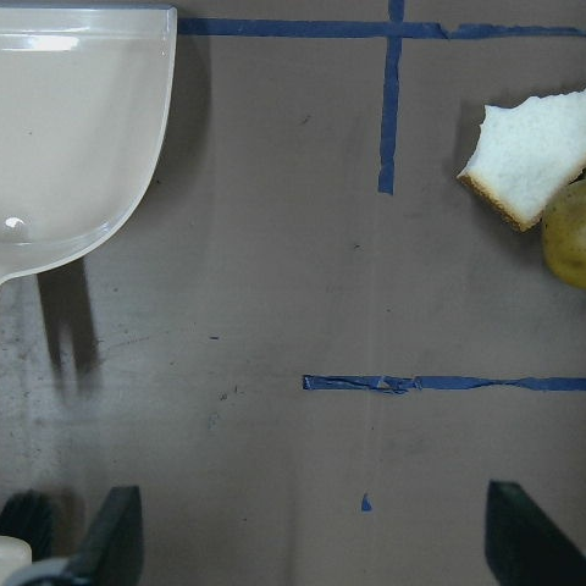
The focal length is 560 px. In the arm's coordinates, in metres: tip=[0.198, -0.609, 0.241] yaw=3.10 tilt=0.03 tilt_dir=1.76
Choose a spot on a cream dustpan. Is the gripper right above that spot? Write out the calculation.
Cream dustpan: pixel (20, 115)
Going straight down, the gripper lands at: (283, 334)
Offset right in the picture ≈ -0.171 m
Offset up in the picture ≈ 0.152 m
Picture right, in the arm's axes = (cos(yaw), sin(yaw)) = (cos(3.10), sin(3.10)) = (-0.999, 0.042)
Picture up, in the arm's axes = (-sin(yaw), cos(yaw)) = (-0.042, -0.999)
Move = offset right · picture right + offset up · picture up = -0.171 · (-0.999, 0.042) + 0.152 · (-0.042, -0.999) = (0.164, -0.159) m
Target = tip + move = (0.198, -0.609) + (0.164, -0.159) = (0.362, -0.768) m
Length of the move = √(0.164² + (-0.159)²) = 0.228 m
Lined up (within 0.02 m)? 0.228 ≥ 0.02, so no
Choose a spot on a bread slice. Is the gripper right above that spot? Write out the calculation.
Bread slice: pixel (536, 145)
Going straight down, the gripper lands at: (283, 334)
Offset right in the picture ≈ 0.166 m
Offset up in the picture ≈ 0.125 m
Picture right, in the arm's axes = (cos(yaw), sin(yaw)) = (cos(3.10), sin(3.10)) = (-0.999, 0.042)
Picture up, in the arm's axes = (-sin(yaw), cos(yaw)) = (-0.042, -0.999)
Move = offset right · picture right + offset up · picture up = 0.166 · (-0.999, 0.042) + 0.125 · (-0.042, -0.999) = (-0.171, -0.118) m
Target = tip + move = (0.198, -0.609) + (-0.171, -0.118) = (0.027, -0.727) m
Length of the move = √((-0.171)² + (-0.118)²) = 0.208 m
Lined up (within 0.02 m)? 0.208 ≥ 0.02, so no
